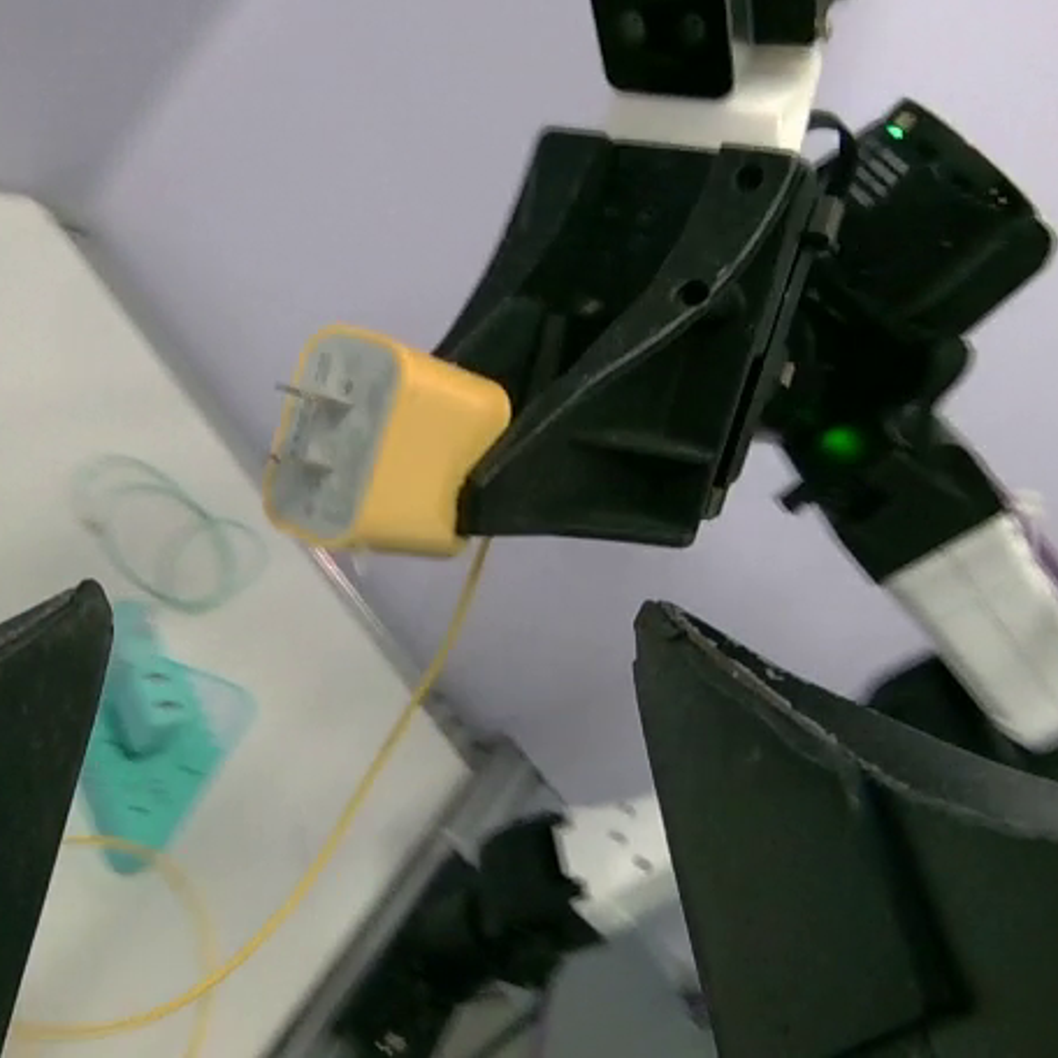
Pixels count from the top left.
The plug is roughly 4.1 centimetres across.
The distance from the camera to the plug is 17.6 centimetres.
